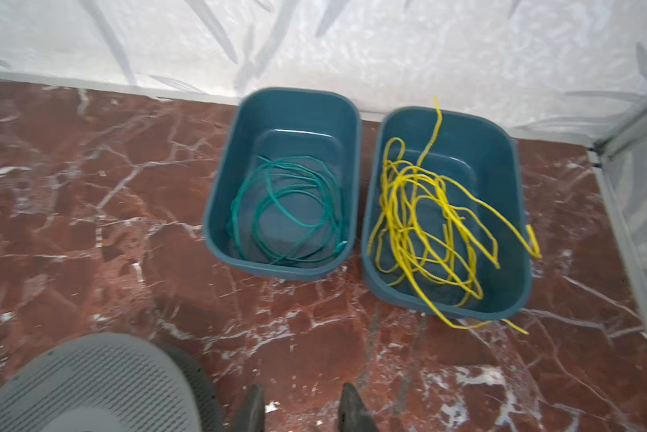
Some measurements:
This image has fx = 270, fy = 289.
Is the gripper's left side, from the camera's view, the side facing the perforated grey disc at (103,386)?
yes
Should an alarm that triggers when the perforated grey disc is left of the gripper in the camera view stay silent?
no
